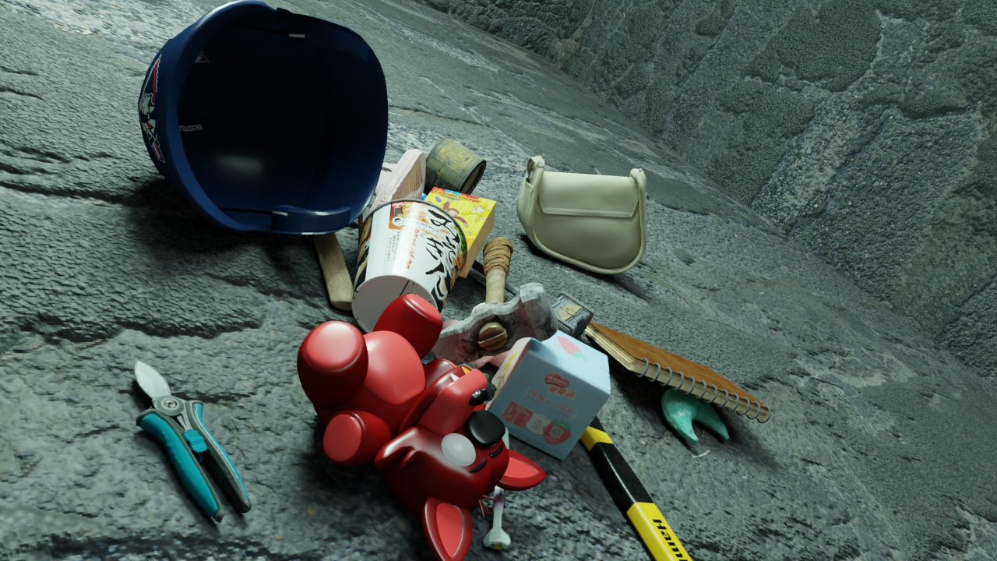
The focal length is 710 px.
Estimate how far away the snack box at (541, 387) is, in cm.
72.3
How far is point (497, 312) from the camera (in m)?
0.78
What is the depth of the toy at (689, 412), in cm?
91.2
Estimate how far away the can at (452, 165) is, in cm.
115.4
